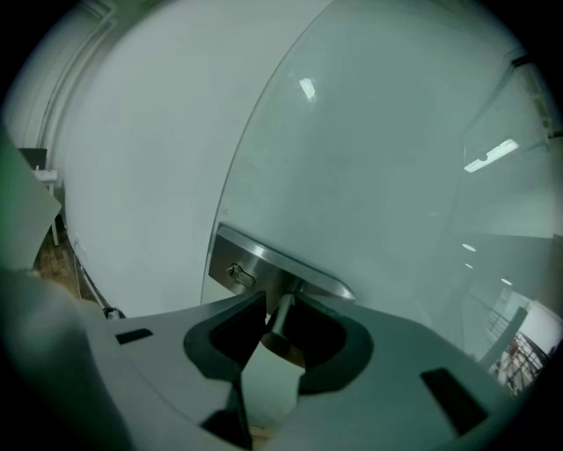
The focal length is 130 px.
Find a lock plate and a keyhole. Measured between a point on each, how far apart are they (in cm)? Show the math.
Lock plate: at (254, 264), depth ≈ 13.2 cm
Keyhole: at (238, 275), depth ≈ 13.6 cm
Offset across the image ≈ 2.3 cm
Depth offset = 13.6 - 13.2 = 0.4 cm
Straight-line distance = sqrt(offset across the image^2 + depth offset^2) = sqrt(2.3^2 + 0.4^2) = 2.3 cm
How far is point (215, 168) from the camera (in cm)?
15.4
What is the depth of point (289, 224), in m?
0.13
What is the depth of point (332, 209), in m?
0.11
